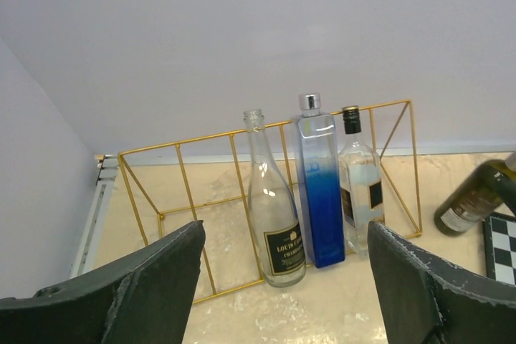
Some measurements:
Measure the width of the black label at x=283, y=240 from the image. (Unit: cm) 6.0 cm wide.
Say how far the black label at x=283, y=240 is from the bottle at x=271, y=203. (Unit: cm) Roughly 6.3 cm in a straight line.
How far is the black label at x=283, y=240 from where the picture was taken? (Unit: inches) 19.8 in or so.
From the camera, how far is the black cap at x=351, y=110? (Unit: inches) 20.6 in, roughly.
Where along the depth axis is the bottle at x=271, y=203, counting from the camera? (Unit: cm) It's 50.3 cm away.
